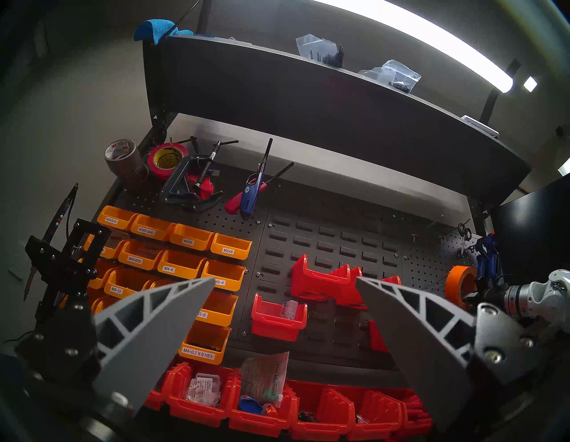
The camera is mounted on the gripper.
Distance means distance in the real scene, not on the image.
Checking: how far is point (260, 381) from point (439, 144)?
From point (260, 381) to point (439, 144) it is 34.6 in.
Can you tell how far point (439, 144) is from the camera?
Point (439, 144) sits 27.0 in from the camera.
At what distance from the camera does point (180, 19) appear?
Point (180, 19) is at a depth of 20.5 in.
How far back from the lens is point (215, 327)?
The camera sees point (215, 327) at a depth of 18.4 in.
